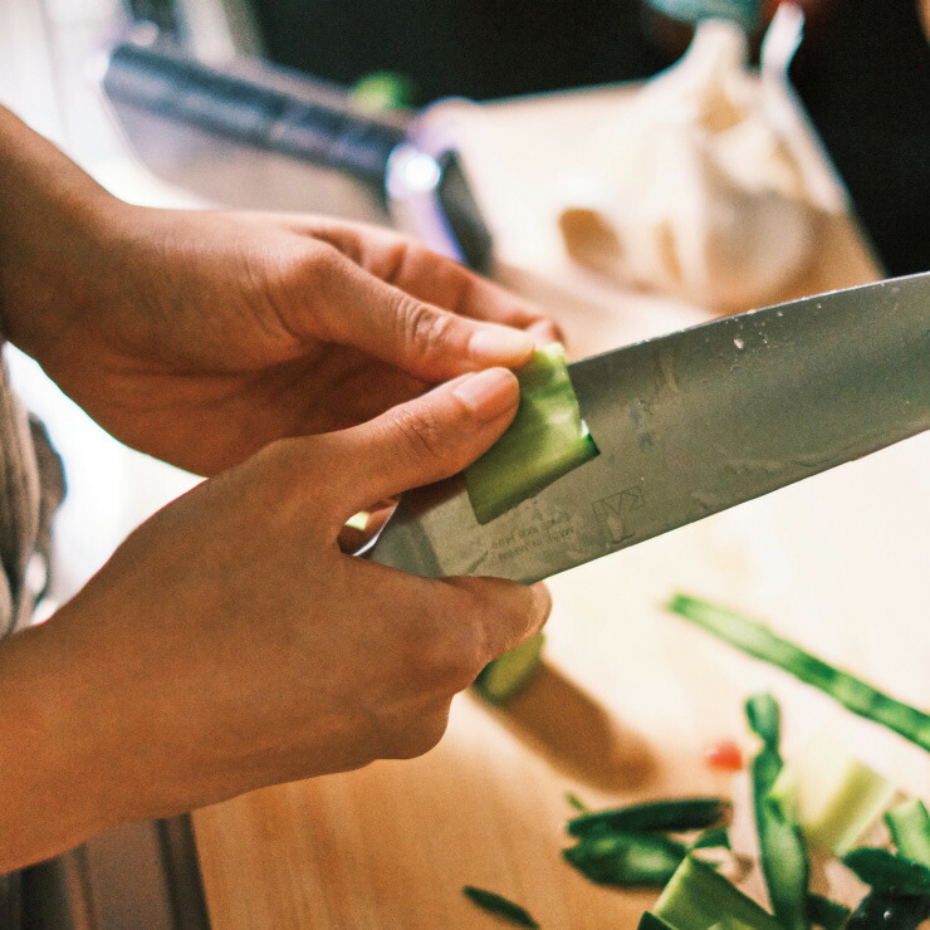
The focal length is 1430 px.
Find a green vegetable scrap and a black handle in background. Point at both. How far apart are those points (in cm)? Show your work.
Green vegetable scrap: at (806, 667), depth ≈ 43.1 cm
Black handle in background: at (251, 111), depth ≈ 53.5 cm
Difference in the image plane ≈ 26.6 cm
Depth difference = 53.5 - 43.1 = 10.4 cm
Distance = √(difference in the image plane² + depth difference²) = √(26.6² + 10.4²) = 28.6 cm
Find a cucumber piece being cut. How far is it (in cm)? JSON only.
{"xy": [532, 439], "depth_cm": 38.0}
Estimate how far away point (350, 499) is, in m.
0.358
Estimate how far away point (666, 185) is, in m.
0.512
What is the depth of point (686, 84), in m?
0.536
